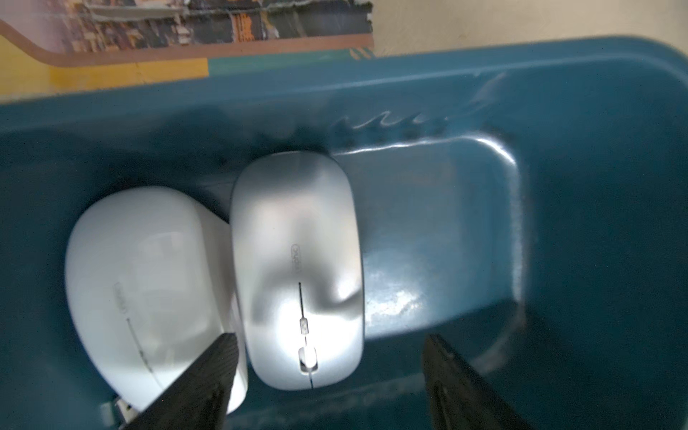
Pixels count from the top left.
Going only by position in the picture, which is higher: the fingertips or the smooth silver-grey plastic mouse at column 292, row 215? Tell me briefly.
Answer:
In the picture, the smooth silver-grey plastic mouse at column 292, row 215 appears higher than the fingertips.
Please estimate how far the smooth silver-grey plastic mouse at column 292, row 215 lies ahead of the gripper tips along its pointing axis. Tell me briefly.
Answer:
23 mm.
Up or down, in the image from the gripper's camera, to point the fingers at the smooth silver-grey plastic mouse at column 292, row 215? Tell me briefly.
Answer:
Up, as the camera sees it.
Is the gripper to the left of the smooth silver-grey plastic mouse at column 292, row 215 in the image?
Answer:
nope
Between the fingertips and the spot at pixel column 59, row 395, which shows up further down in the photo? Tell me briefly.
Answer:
The spot at pixel column 59, row 395 is further down in the photo.
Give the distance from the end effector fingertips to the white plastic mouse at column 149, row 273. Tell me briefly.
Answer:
Around 72 mm to the white plastic mouse at column 149, row 273.
